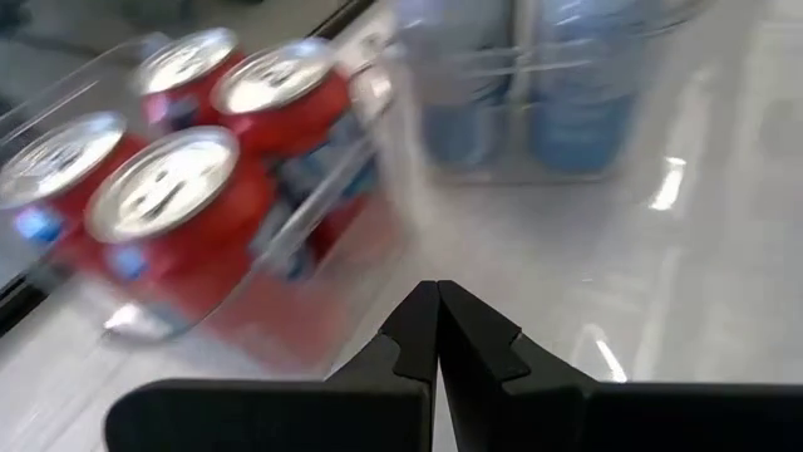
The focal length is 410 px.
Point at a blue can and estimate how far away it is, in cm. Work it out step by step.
Location: (584, 94)
Edge pixels: (535, 82), (639, 88)
Size in pixels = √((639 − 535)² + (88 − 82)²) = 104 px
Actual size ≈ 5.6 cm
Depth = focal length × actual size ÷ size in pixels = 410 × 5.6 ÷ 104 = 22.1 cm
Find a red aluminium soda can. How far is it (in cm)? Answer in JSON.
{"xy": [282, 94], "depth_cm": 17.0}
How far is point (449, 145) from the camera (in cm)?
27.4
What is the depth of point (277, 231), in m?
0.154
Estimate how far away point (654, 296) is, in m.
0.209
